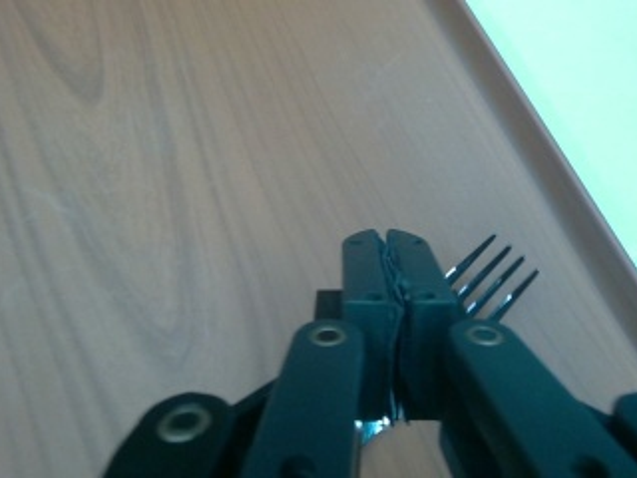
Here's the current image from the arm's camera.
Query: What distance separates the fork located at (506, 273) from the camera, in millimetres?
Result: Approximately 148 mm.
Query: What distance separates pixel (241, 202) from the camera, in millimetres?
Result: Approximately 159 mm.
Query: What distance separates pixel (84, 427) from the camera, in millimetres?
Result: Approximately 137 mm.
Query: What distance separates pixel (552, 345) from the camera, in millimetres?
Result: Approximately 142 mm.
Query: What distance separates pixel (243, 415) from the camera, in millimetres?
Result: Approximately 63 mm.
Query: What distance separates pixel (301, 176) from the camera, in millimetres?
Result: Approximately 162 mm.
